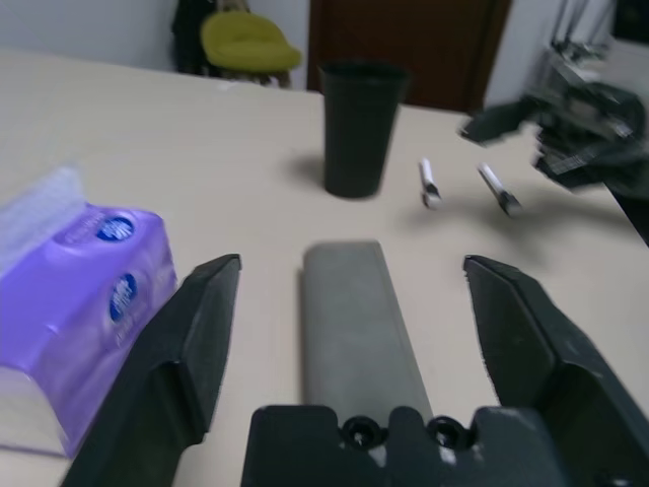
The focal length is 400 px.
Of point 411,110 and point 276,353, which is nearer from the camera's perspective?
point 276,353

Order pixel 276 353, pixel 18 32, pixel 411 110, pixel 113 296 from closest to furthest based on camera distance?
1. pixel 113 296
2. pixel 276 353
3. pixel 411 110
4. pixel 18 32

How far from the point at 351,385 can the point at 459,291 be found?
13.9cm

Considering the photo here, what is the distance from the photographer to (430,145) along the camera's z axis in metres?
0.542

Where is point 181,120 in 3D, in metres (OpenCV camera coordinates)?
(-0.204, -0.175, 0.562)

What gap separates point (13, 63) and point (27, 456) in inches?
34.53

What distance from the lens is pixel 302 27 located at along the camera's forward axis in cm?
196.9

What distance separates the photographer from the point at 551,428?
79 millimetres

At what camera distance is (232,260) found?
0.117m

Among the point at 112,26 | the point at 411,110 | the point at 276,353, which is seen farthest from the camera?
the point at 112,26

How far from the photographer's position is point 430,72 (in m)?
2.018

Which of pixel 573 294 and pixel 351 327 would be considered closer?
pixel 351 327

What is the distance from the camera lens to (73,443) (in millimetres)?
175

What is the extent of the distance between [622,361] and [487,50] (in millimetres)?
2027

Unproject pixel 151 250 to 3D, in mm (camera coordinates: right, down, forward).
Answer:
(-100, 3, 229)

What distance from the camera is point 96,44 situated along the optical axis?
1640 millimetres

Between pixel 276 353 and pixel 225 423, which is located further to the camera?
pixel 276 353

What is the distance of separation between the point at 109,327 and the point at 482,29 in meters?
2.156

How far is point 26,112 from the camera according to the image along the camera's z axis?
1.793ft

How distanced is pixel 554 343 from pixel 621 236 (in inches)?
14.80

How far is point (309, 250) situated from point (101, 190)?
0.233m

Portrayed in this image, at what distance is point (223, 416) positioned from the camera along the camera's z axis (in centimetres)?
20.2

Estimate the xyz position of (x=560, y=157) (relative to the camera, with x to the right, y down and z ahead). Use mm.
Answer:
(174, -64, 294)
